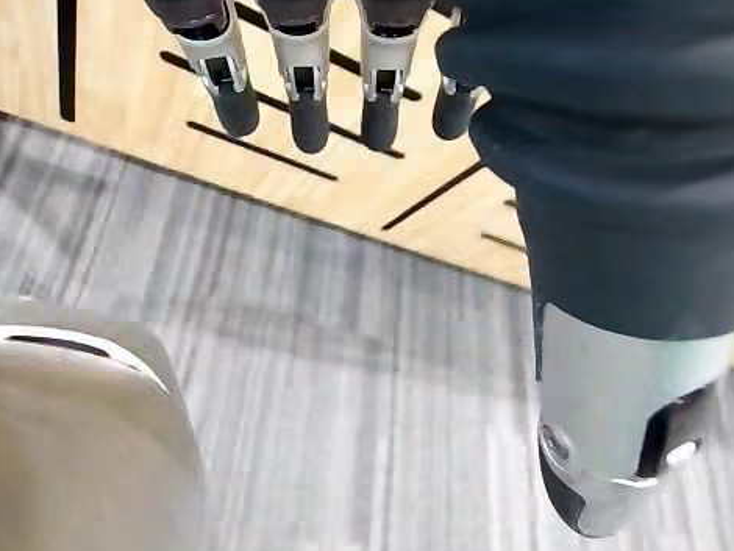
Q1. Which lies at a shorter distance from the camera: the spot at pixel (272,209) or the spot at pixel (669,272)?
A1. the spot at pixel (669,272)

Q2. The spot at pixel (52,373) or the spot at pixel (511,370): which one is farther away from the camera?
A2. the spot at pixel (511,370)

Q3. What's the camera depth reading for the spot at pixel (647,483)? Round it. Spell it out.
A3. nine centimetres

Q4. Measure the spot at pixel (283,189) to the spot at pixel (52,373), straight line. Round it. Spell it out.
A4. fifty centimetres

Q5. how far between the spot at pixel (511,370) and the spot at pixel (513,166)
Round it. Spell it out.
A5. ninety-three centimetres

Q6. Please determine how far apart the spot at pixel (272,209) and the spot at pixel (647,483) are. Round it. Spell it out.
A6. seventy-three centimetres

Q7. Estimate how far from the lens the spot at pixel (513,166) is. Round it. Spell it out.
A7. seven centimetres

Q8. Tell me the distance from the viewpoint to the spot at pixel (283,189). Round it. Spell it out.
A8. sixty-seven centimetres

